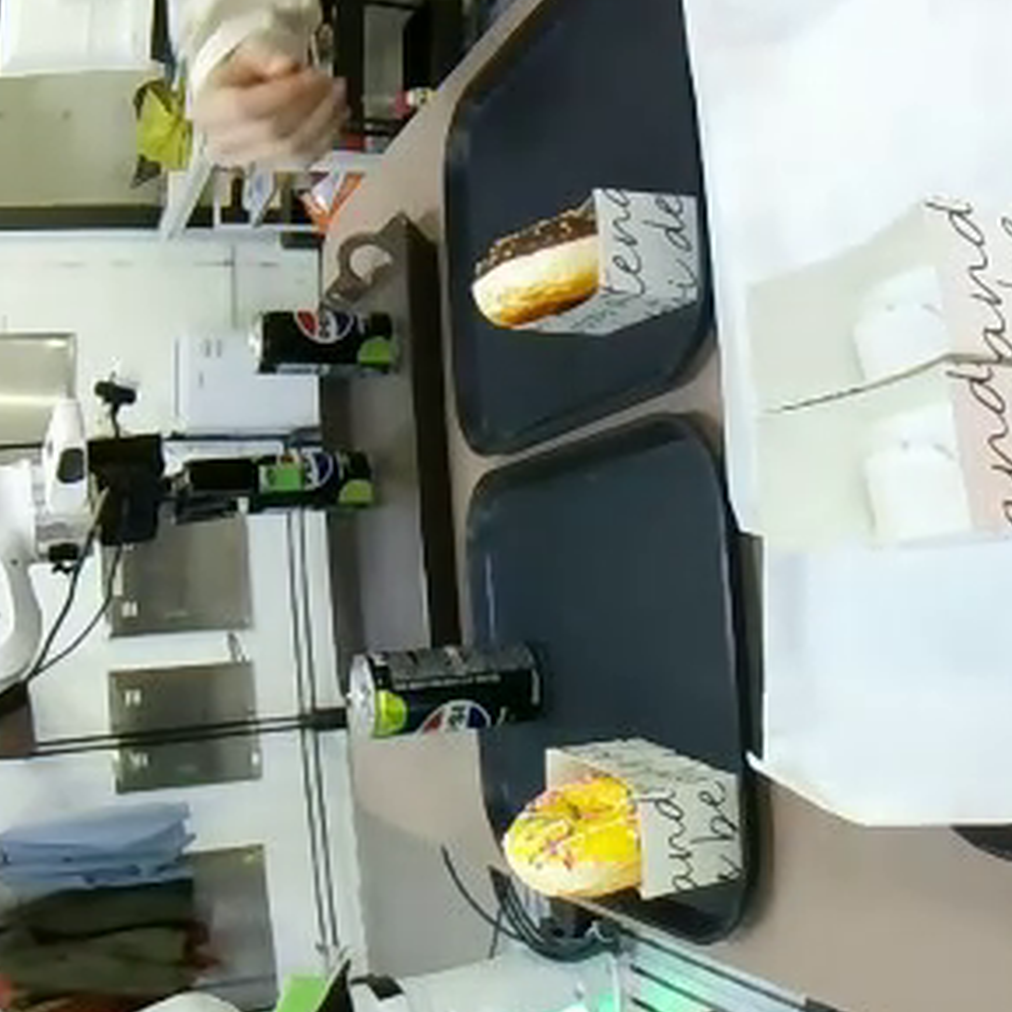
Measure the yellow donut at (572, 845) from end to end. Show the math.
Actual size ≈ 5.3 cm
Edge pixels: (561, 788), (583, 898)
Size in pixels = sqrt((583 - 561)^2 + (898 - 788)^2) = 112 px
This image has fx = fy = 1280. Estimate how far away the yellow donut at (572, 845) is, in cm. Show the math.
Distance = focal length * actual size / size in pixels = 1280 * 5.3 / 112 = 60.6 cm
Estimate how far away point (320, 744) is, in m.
3.60
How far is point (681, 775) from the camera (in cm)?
58.7
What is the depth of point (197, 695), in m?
3.46
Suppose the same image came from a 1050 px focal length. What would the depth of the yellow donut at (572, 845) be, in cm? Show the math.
Distance = focal length * actual size / size in pixels = 1050 * 5.3 / 112 = 49.7 cm
